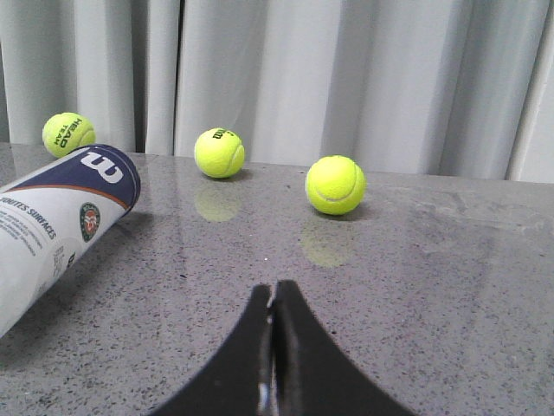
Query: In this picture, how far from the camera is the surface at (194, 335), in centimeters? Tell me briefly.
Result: The surface at (194, 335) sits about 27.1 centimeters away.
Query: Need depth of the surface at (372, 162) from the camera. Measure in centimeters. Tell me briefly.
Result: It's 69.8 centimeters away.
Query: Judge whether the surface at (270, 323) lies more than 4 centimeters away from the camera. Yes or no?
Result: Yes.
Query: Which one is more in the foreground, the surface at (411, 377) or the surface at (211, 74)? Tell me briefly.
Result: The surface at (411, 377), I think.
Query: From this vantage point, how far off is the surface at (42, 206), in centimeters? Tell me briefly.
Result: It's 28.1 centimeters away.
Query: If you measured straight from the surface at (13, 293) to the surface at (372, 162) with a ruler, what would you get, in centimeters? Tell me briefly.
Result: I'd say 56.4 centimeters.
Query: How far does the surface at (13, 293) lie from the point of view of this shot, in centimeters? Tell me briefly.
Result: Roughly 23.5 centimeters.
